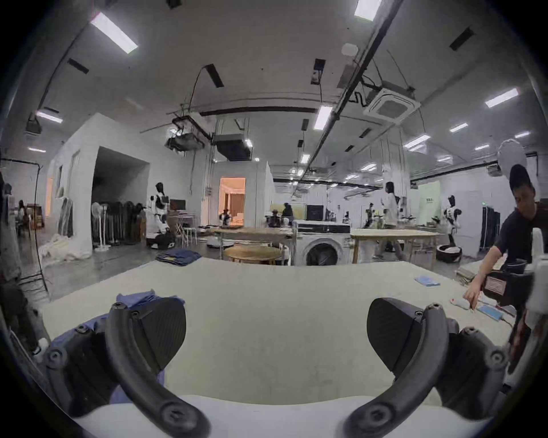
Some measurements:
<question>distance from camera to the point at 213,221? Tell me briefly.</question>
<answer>The camera is 6.53 m from the point at 213,221.</answer>
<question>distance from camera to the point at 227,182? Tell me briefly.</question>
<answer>The camera is 6.73 m from the point at 227,182.</answer>
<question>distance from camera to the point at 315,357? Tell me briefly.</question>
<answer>The camera is 0.31 m from the point at 315,357.</answer>
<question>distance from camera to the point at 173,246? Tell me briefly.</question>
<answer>The camera is 3.38 m from the point at 173,246.</answer>
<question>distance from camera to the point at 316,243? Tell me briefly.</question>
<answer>The camera is 1.61 m from the point at 316,243.</answer>
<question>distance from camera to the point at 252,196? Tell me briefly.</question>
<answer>The camera is 6.56 m from the point at 252,196.</answer>
